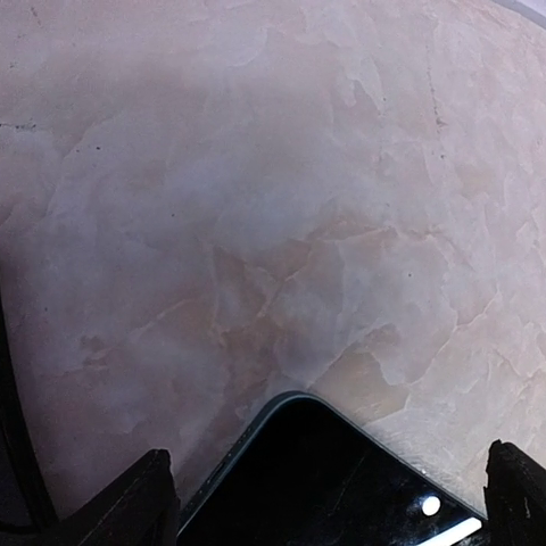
> Sideways adjustment for the phone at (x=305, y=480)?
left 0.7cm
> How much more forward travel do the fingers need to be level with the phone at (x=305, y=480)?
0.6cm
> In the wrist camera's image, what's the vertical gap between the phone at (x=305, y=480) and the gripper's pointing direction?
down 1.3cm
